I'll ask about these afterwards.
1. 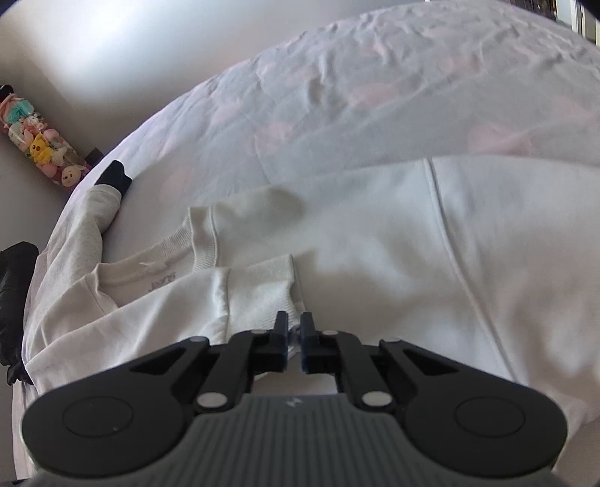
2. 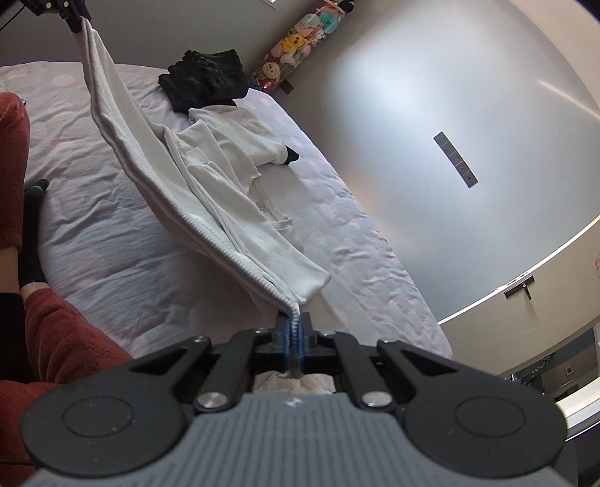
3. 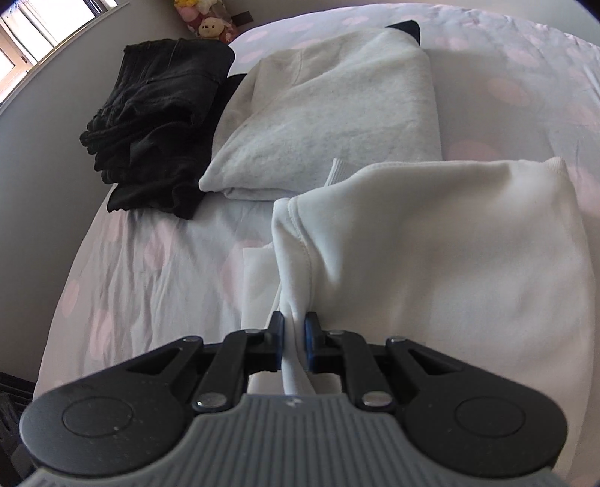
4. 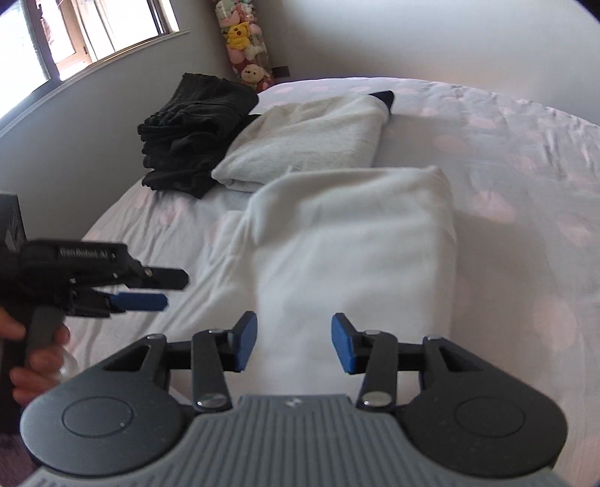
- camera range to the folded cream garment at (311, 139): 42.9cm.
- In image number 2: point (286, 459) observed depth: 4.0cm.
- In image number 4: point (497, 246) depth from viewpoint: 28.8cm.
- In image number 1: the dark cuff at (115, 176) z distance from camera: 44.0cm.
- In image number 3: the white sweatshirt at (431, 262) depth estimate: 15.1cm.
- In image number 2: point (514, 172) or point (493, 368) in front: Point (514, 172).
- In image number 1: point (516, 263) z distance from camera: 15.2cm.
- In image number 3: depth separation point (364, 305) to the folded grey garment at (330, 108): 11.2cm.
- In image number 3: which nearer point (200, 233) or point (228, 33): Point (200, 233).
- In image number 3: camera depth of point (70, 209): 97.0cm.
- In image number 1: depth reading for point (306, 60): 48.4cm.
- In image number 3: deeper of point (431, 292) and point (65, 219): Point (65, 219).
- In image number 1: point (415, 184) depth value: 20.8cm.
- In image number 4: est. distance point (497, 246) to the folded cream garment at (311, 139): 32.1cm.
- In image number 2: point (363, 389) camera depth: 6.0cm.
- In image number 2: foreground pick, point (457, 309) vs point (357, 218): Point (357, 218).
